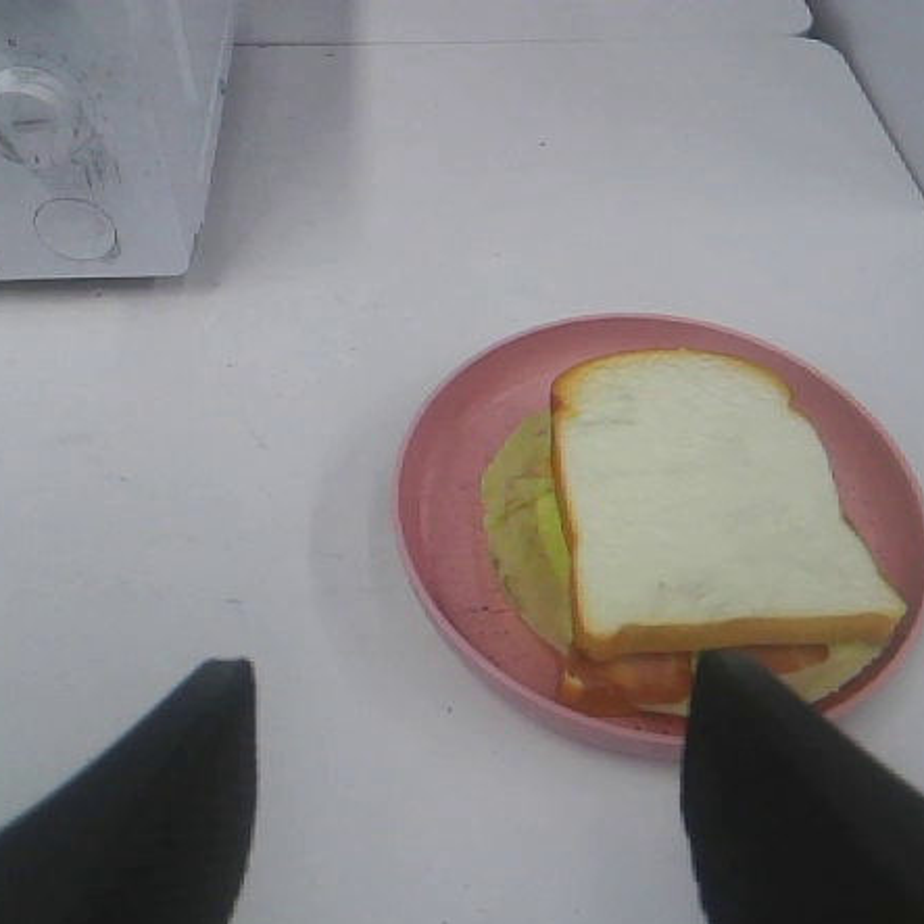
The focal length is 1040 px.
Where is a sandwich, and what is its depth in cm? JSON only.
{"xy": [701, 503], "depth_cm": 37.7}
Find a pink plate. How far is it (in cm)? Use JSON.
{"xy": [453, 447], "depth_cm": 44.5}
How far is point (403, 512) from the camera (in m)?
0.41
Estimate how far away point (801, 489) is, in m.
0.38
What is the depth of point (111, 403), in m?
0.47
